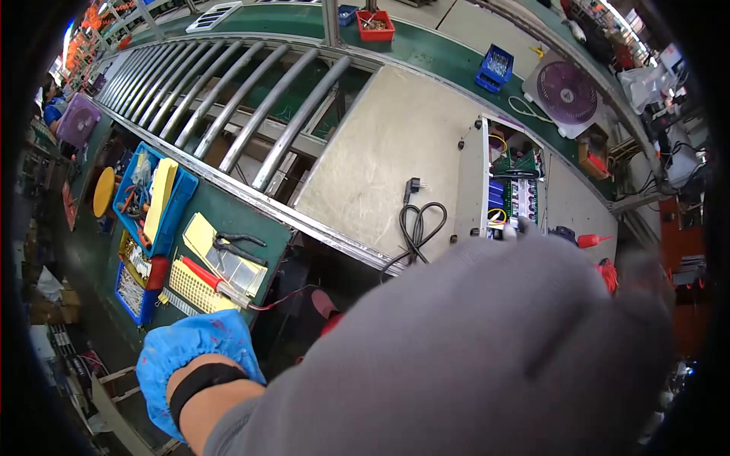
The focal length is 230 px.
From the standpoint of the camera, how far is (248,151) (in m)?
1.230

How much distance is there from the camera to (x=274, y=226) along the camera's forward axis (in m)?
0.560

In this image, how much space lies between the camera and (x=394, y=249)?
579 millimetres

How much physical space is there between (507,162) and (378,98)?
1.375 feet

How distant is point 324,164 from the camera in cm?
62.3

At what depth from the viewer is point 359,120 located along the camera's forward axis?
25.01 inches

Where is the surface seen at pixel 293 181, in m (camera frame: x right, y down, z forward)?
(-0.295, -0.165, 0.895)

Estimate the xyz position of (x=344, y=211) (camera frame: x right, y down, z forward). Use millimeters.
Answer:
(-57, -30, 596)

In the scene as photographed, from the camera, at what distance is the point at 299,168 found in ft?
2.976

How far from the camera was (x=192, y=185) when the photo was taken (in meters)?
0.552

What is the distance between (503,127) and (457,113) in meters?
0.184

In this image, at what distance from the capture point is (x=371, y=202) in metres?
0.603

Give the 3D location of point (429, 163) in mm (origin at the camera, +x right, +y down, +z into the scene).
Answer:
(177, -170, 630)

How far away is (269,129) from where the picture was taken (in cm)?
90.0
